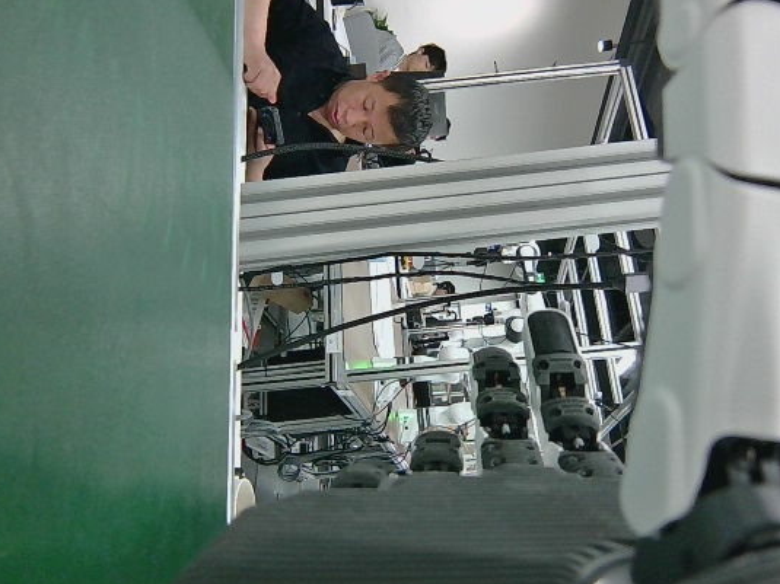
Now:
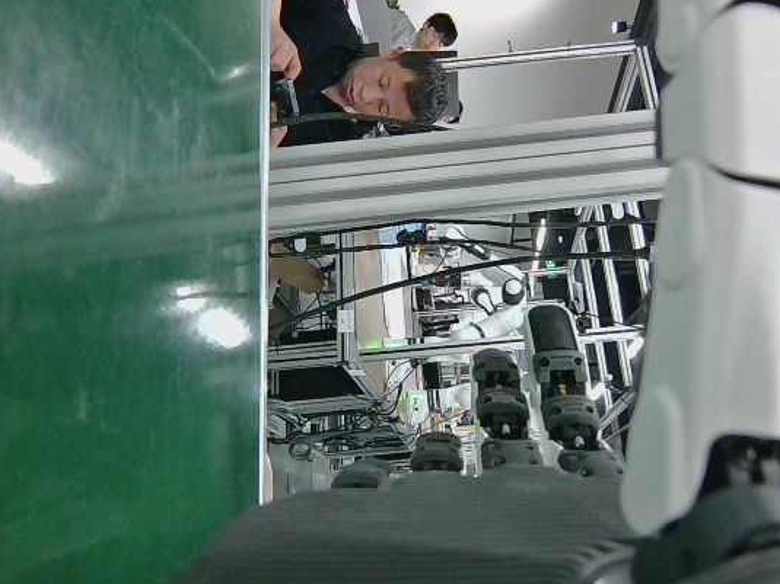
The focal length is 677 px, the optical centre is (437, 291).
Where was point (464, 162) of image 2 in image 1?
[448, 194]
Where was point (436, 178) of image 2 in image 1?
[420, 210]
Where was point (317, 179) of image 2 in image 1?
[300, 212]
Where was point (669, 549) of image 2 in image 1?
on the gripper
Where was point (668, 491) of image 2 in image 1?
on the gripper
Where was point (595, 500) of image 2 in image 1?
on the gripper
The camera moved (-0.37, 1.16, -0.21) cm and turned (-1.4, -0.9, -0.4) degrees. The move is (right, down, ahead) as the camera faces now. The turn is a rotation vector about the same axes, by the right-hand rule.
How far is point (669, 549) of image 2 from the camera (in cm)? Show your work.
In image 1: it moves with the camera, so can't triangulate
Estimated depth ~ 6.5 cm
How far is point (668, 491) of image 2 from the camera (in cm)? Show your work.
In image 1: it moves with the camera, so can't triangulate
Estimated depth ~ 6.4 cm
